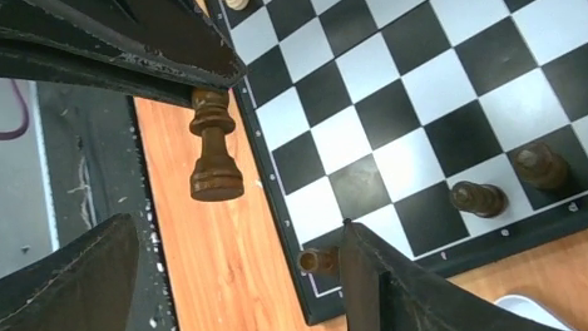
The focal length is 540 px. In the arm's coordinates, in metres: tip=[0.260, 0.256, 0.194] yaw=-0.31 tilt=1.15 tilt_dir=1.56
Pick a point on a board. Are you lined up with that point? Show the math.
Board: pixel (490, 23)
Spot straight below the gripper: (423, 244)
Gap right in the image ≈ 0.043 m
Gap up in the image ≈ 0.112 m
Image right, in the arm's axes = (cos(yaw), sin(yaw)) = (cos(-0.31), sin(-0.31)) = (0.952, -0.305)
Image up, in the arm's axes = (-sin(yaw), cos(yaw)) = (0.305, 0.952)
Move = gap right × image right + gap up × image up = 0.043 × (0.952, -0.305) + 0.112 × (0.305, 0.952) = (0.075, 0.094) m
Goal = tip + move = (0.260, 0.256) + (0.075, 0.094) = (0.335, 0.350) m
Length of the move = √(0.075² + 0.094²) = 0.120 m
Lined up (within 0.02 m)? 0.120 ≥ 0.02, so no
